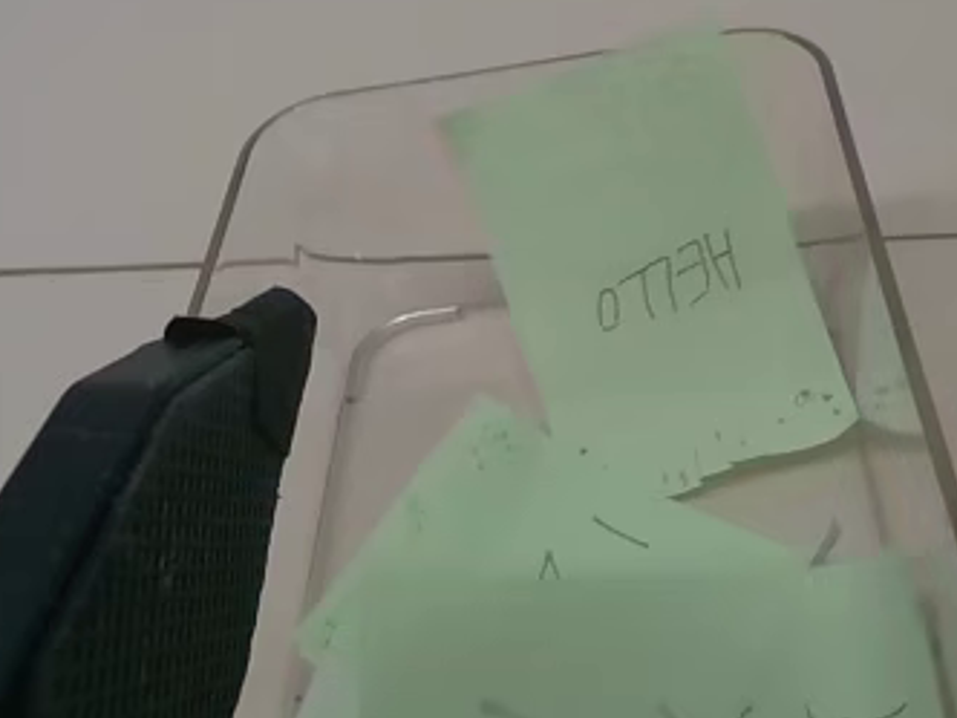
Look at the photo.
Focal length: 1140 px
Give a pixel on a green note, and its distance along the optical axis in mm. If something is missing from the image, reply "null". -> (655, 263), 206mm
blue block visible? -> No.
